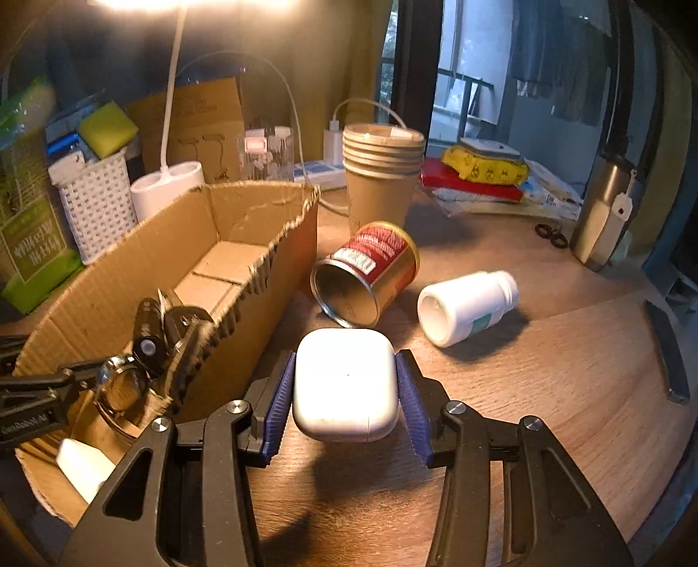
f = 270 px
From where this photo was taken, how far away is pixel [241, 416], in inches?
About 2.8 inches.

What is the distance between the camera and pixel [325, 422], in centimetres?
About 9.0 centimetres.

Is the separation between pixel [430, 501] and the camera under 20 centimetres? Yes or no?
Yes.

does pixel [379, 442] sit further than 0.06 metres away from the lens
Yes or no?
Yes.

